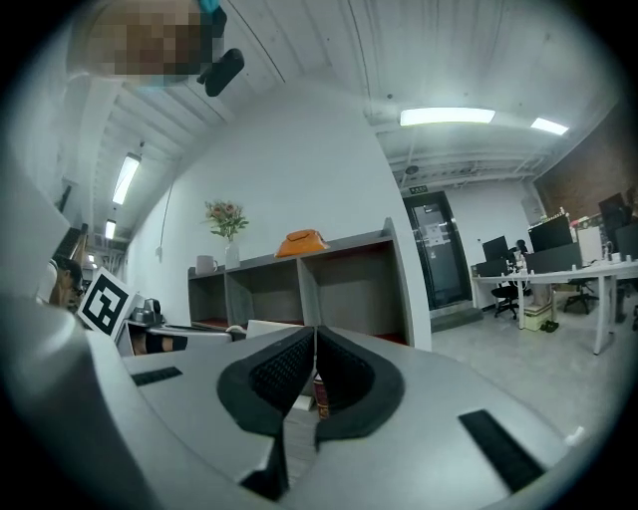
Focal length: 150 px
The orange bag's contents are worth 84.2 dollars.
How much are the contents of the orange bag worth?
The contents of the orange bag are worth 84.2 dollars.
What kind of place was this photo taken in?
It was taken indoors, in what looks like an office with white walls and ceiling lights.
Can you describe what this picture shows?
A wide, round view past a gripper's black-tipped jaws shows an office with a grey shelf unit holding a vase of flowers, a mug and an orange bag, with desks and monitors off to the right.
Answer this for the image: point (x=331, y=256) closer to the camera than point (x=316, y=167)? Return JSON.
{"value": true}
